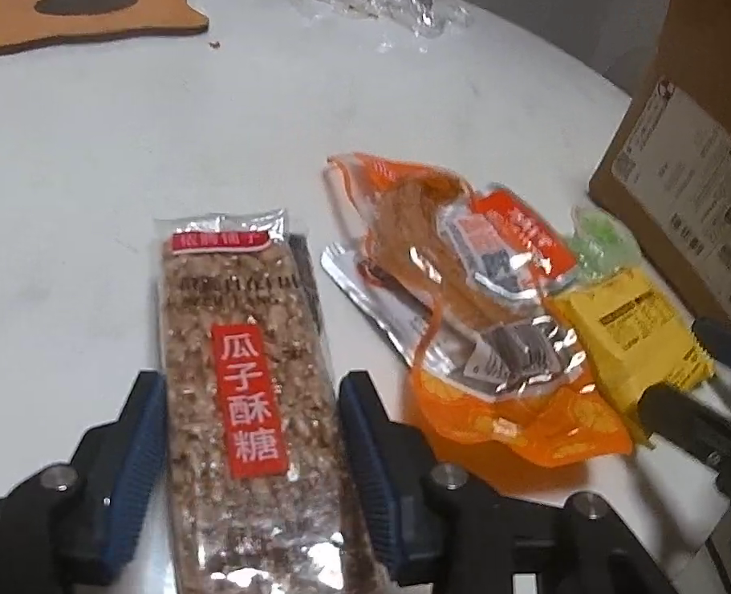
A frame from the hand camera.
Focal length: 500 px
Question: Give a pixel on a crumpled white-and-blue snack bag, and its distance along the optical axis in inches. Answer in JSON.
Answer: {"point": null, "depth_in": null}

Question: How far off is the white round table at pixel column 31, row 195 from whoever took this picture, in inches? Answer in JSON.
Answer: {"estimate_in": 6.6}

